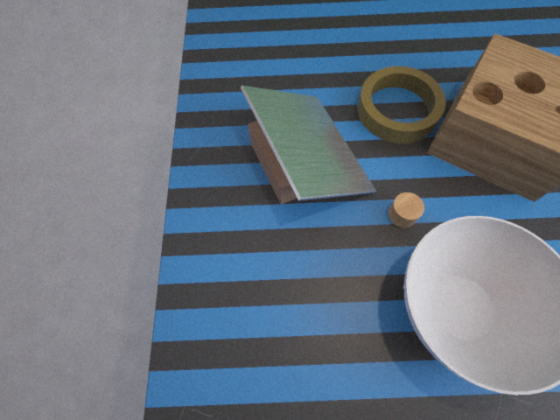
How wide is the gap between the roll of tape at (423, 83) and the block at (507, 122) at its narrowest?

0.2 inches

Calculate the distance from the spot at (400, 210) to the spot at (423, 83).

7.1 inches

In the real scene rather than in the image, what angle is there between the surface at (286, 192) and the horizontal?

90 deg

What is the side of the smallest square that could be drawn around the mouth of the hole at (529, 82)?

1.2 inches

